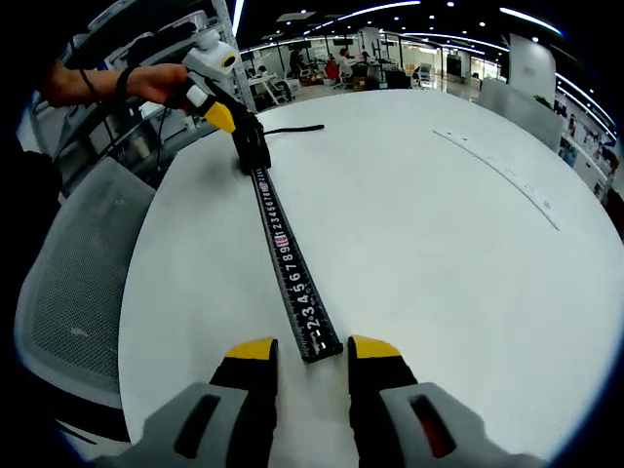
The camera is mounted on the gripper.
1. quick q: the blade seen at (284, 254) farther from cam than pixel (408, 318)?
yes
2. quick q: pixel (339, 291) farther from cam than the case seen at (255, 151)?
no
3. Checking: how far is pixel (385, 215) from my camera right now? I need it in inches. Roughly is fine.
8 in
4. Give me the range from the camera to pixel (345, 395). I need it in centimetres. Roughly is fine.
10 cm
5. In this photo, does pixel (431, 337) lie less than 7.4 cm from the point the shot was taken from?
no
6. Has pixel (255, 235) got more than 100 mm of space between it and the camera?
yes
